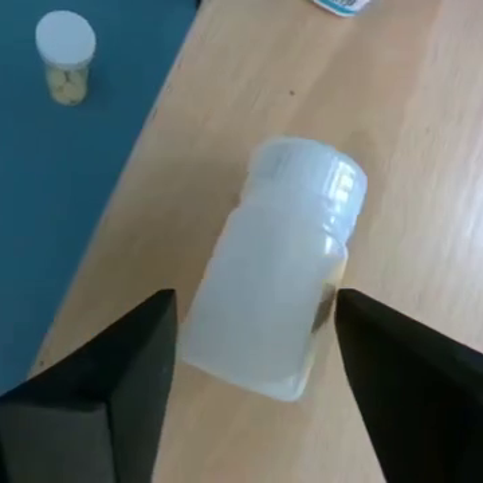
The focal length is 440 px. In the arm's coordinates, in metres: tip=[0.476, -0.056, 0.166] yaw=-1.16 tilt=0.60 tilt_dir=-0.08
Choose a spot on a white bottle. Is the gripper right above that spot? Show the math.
White bottle: at (271, 315)
Where the gripper would land: (267, 310)
Error right in the image ≈ -0.003 m
Error up in the image ≈ -0.001 m
Image right, in the arm's axes = (cos(yaw), sin(yaw)) = (cos(-1.16), sin(-1.16)) = (0.399, -0.917)
Image up, in the arm's axes = (-sin(yaw), cos(yaw)) = (0.917, 0.399)
Move = error right * image right + error up * image up = -0.003 * (0.399, -0.917) + (-0.001) * (0.917, 0.399) = (-0.002, 0.002) m
New position = tip + move = (0.476, -0.056) + (-0.002, 0.002) = (0.474, -0.054) m
Distance to move = sqrt((-0.002)^2 + 0.002^2) = 0.003 m
Lined up (within 0.02 m)? 0.003 < 0.02, so yes
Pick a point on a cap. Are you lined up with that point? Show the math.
Cap: at (315, 181)
Where the gripper would land: (267, 310)
Error right in the image ≈ 0.008 m
Error up in the image ≈ 0.030 m
Image right, in the arm's axes = (cos(yaw), sin(yaw)) = (cos(-1.16), sin(-1.16)) = (0.399, -0.917)
Image up, in the arm's axes = (-sin(yaw), cos(yaw)) = (0.917, 0.399)
Move = error right * image right + error up * image up = 0.008 * (0.399, -0.917) + 0.030 * (0.917, 0.399) = (0.031, 0.005) m
New position = tip + move = (0.476, -0.056) + (0.031, 0.005) = (0.507, -0.051) m
Distance to move = sqrt(0.031^2 + 0.005^2) = 0.031 m
Lined up (within 0.02 m)? 0.031 >= 0.02, so no
